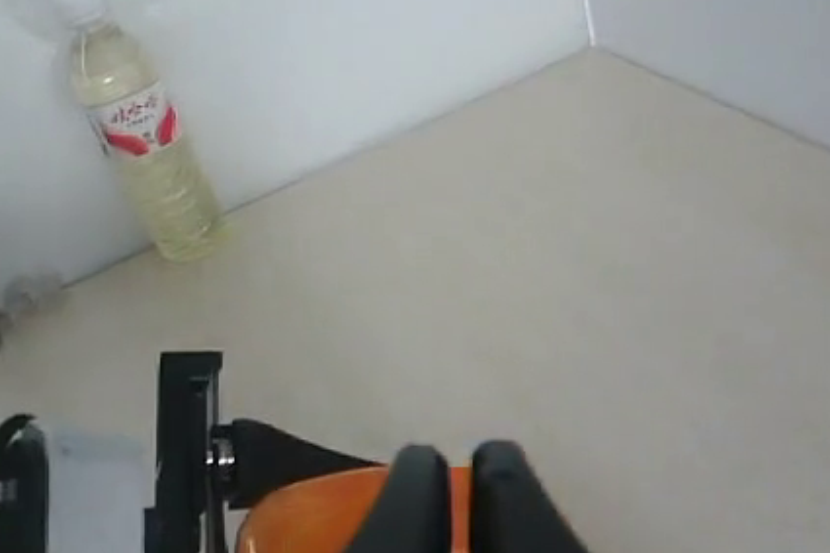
Operator: Could you tell me whether the white label at (x=135, y=127) would fit into a gap 1.2 inches wide?
A. Yes
B. No
Robot: B
